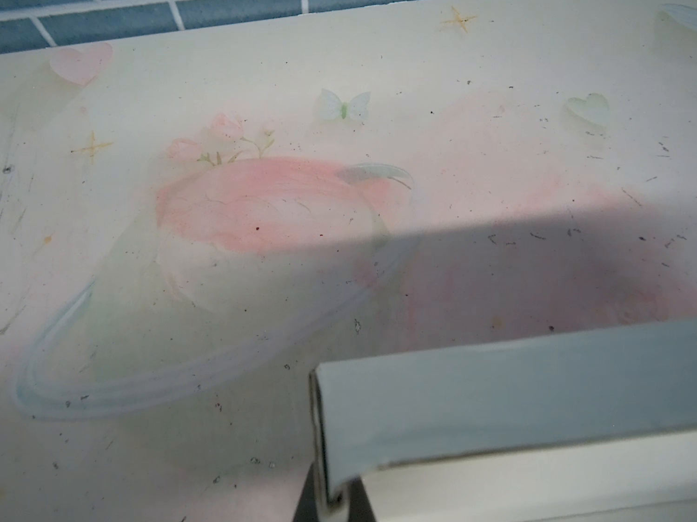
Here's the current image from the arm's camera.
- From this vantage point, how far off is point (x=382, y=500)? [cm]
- Approximately 11.9 cm
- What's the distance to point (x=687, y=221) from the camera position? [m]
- Approximately 0.237 m
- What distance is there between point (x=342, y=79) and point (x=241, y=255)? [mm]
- Approximately 173 mm
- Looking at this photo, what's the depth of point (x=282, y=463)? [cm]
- Approximately 15.6 cm
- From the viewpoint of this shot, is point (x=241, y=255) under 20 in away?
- Yes
